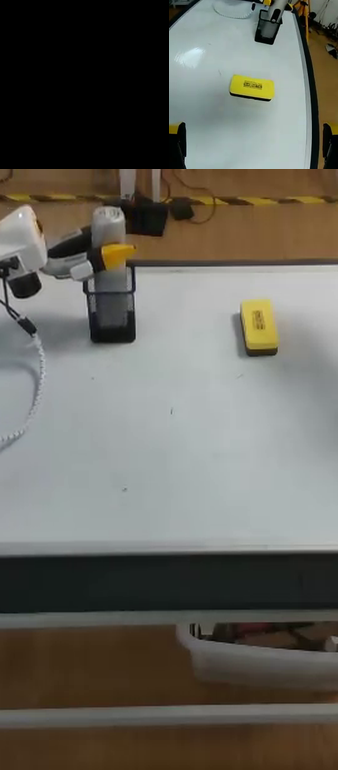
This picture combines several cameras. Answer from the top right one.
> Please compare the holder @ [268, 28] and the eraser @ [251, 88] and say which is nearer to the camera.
eraser
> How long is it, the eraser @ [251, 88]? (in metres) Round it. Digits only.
0.11
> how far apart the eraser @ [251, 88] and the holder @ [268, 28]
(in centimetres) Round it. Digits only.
21
